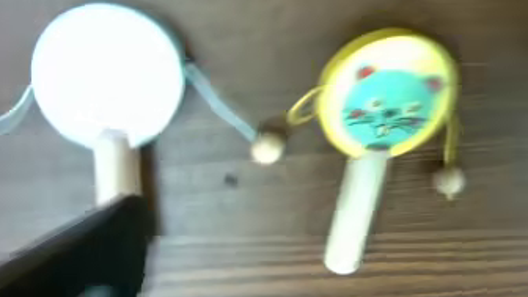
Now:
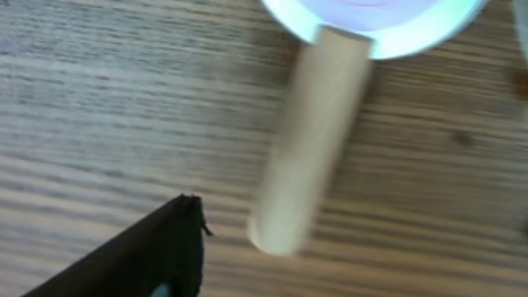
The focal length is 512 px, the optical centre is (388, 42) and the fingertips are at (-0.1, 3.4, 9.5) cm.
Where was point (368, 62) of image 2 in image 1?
[128, 150]
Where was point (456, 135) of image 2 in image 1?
[224, 178]
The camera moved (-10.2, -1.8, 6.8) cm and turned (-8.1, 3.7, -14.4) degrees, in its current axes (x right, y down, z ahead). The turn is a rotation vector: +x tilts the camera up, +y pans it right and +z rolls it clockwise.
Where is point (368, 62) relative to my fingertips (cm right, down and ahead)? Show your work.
Same point in image 1: (128, 150)
Lens distortion: small
Corrected for the turn = (128, 150) rotated by (8.1, -3.7, 14.4) degrees = (78, 6)
Shift in x = 78 − 368 = -290 px
Pixels from centre = 78 − 388 = -310 px
Depth = (focal length × move right − pixels from centre × move ahead) ÷ shift = (512 × (-10.2) − (-310) × 6.8) ÷ (-290) = (-5222.4 − (-2108)) ÷ (-290) = -3114.4 ÷ (-290) = 10.7 cm
Right of the camera = (x − centre x) × depth ÷ focal length = (368 − 388) × 10.7 ÷ 512 = -0.4 cm
Down from the camera = (y − centre y) × depth ÷ focal length = (62 − 42) × 10.7 ÷ 512 = 0.4 cm
Offset = (right, down, depth) − fingertips = (-0.4, 0.4, 10.7) − (-0.1, 3.4, 9.5) = (-0.3, -3.0, 1.2) cm
Between the fingers? no
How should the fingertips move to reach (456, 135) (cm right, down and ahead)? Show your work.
Same point in image 1: (224, 178)
Lens distortion: small
Corrected for the turn = (224, 178) rotated by (8.1, -3.7, 14.4) degrees = (171, 57)
Shift in x = 171 − 456 = -285 px
Pixels from centre = 171 − 388 = -217 px
Depth = (focal length × move right − pixels from centre × move ahead) ÷ shift = (512 × (-10.2) − (-217) × 6.8) ÷ (-285) = (-5222.4 − (-1475.6)) ÷ (-285) = -3746.8 ÷ (-285) = 13.1 cm
Right of the camera = (x − centre x) × depth ÷ focal length = (456 − 388) × 13.1 ÷ 512 = 1.7 cm
Down from the camera = (y − centre y) × depth ÷ focal length = (135 − 42) × 13.1 ÷ 512 = 2.4 cm
Offset = (right, down, depth) − fingertips = (1.7, 2.4, 13.1) − (-0.1, 3.4, 9.5) = (1.8, -1.0, 3.6) cm
Between the fingers? no
